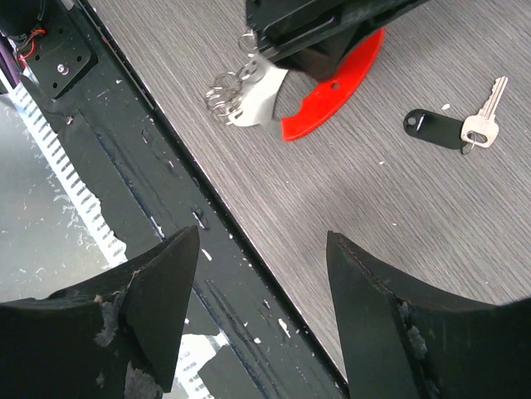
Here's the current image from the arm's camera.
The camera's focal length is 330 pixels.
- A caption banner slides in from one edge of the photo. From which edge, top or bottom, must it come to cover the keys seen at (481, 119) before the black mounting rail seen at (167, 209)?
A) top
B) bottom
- A
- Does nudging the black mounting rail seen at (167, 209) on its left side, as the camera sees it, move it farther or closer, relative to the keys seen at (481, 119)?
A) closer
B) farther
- A
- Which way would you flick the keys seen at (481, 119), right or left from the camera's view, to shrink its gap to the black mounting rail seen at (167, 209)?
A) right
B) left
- B
